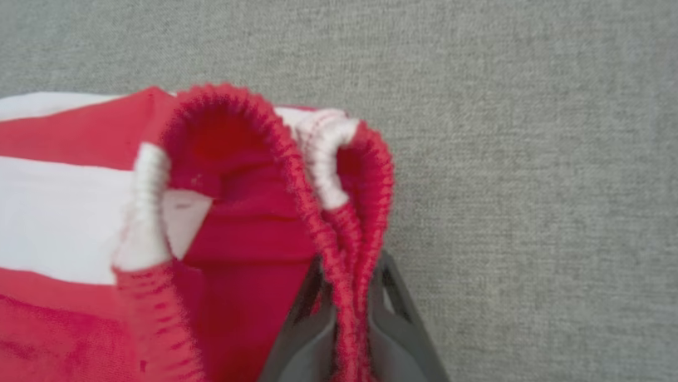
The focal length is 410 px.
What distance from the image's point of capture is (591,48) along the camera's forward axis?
127mm

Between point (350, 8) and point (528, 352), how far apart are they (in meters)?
0.128

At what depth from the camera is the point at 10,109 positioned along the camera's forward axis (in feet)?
0.603

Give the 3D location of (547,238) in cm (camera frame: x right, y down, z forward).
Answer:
(5.6, 1.3, 11.0)

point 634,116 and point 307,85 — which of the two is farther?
point 307,85

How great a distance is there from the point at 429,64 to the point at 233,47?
76 mm

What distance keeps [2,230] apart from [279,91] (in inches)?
4.50

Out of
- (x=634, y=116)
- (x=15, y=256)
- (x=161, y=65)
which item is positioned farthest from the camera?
(x=161, y=65)

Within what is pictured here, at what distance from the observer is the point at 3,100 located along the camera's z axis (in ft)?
0.616

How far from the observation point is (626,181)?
4.35 inches

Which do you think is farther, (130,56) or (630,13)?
(130,56)

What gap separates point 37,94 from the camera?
0.184 meters

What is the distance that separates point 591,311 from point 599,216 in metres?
0.025

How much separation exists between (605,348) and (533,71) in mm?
81

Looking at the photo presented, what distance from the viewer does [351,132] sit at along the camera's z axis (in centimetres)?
9.3

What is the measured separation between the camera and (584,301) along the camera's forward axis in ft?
0.337

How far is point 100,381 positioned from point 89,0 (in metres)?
0.175

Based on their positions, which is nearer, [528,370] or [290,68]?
[528,370]

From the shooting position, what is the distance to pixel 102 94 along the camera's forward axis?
173 millimetres

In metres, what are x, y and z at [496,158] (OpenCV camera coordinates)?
(0.046, -0.009, 0.121)

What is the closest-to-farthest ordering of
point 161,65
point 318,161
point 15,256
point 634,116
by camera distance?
point 318,161, point 634,116, point 15,256, point 161,65

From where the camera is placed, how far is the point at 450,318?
10.9 centimetres

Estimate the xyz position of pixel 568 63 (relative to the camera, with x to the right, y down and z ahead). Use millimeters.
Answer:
(69, -38, 127)
